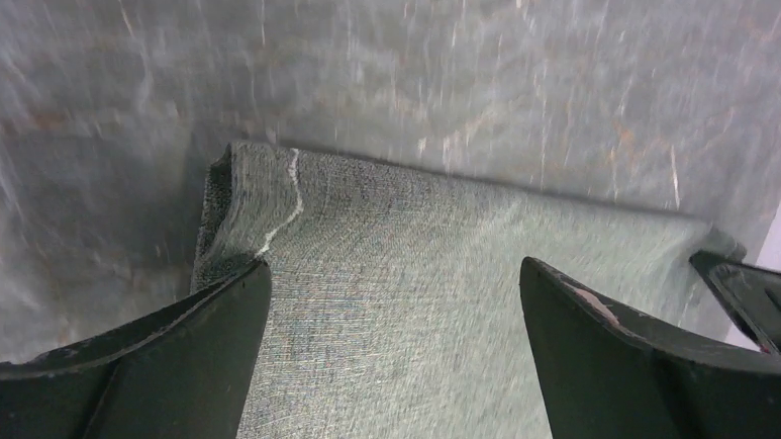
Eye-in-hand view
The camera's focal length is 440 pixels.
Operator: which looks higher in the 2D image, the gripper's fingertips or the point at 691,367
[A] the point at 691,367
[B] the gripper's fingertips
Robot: B
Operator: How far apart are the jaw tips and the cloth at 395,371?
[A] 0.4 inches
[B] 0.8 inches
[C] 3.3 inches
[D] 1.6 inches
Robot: C
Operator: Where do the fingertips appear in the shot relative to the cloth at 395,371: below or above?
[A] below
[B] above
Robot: B
